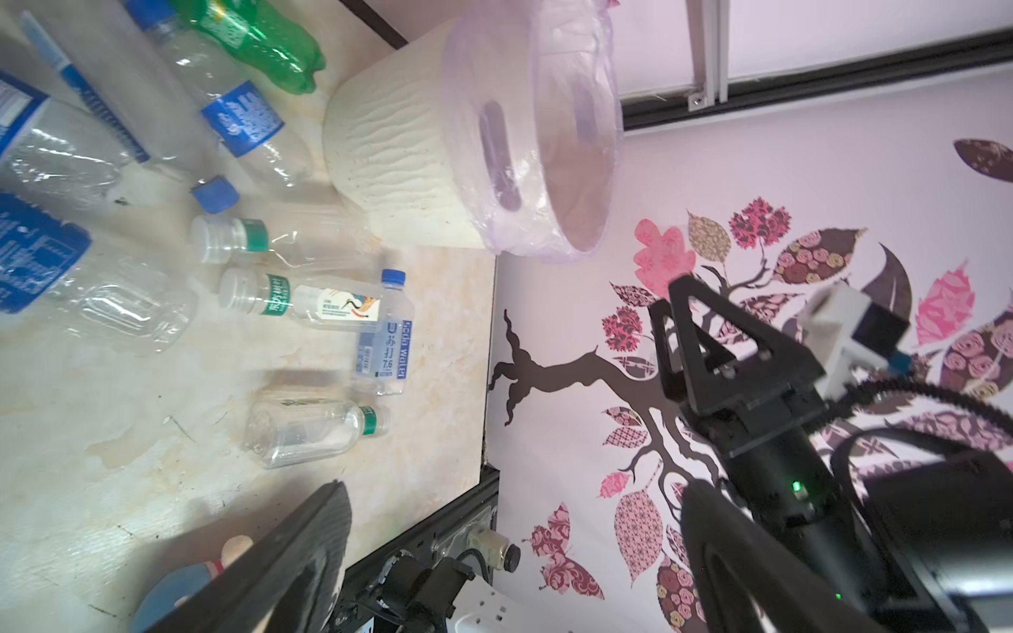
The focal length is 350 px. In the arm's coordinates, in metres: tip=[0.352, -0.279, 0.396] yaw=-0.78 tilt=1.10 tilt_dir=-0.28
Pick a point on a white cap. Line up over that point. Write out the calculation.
White cap: pixel (240, 282)
Going straight down, the gripper lands at: (90, 366)
Offset right in the image ≈ 0.084 m
Offset up in the image ≈ 0.064 m
Image right, in the arm's axes = (cos(yaw), sin(yaw)) = (cos(-0.78), sin(-0.78)) = (0.711, -0.703)
Image up, in the arm's axes = (-sin(yaw), cos(yaw)) = (0.703, 0.711)
Move = offset right × image right + offset up × image up = 0.084 × (0.711, -0.703) + 0.064 × (0.703, 0.711) = (0.105, -0.014) m
New position = tip + move = (0.352, -0.279) + (0.105, -0.014) = (0.457, -0.293) m
Length of the move = √(0.105² + (-0.014)²) = 0.106 m
Already lined up (within 0.02 m)? 0.106 ≥ 0.02, so no
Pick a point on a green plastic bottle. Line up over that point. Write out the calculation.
Green plastic bottle: pixel (261, 38)
Going straight down, the gripper lands at: (90, 366)
Offset right in the image ≈ 0.096 m
Offset up in the image ≈ 0.275 m
Image right, in the arm's axes = (cos(yaw), sin(yaw)) = (cos(-0.78), sin(-0.78)) = (0.711, -0.703)
Image up, in the arm's axes = (-sin(yaw), cos(yaw)) = (0.703, 0.711)
Move = offset right × image right + offset up × image up = 0.096 × (0.711, -0.703) + 0.275 × (0.703, 0.711) = (0.262, 0.128) m
New position = tip + move = (0.352, -0.279) + (0.262, 0.128) = (0.614, -0.151) m
Length of the move = √(0.262² + 0.128²) = 0.292 m
Already lined up (within 0.02 m)? 0.292 ≥ 0.02, so no
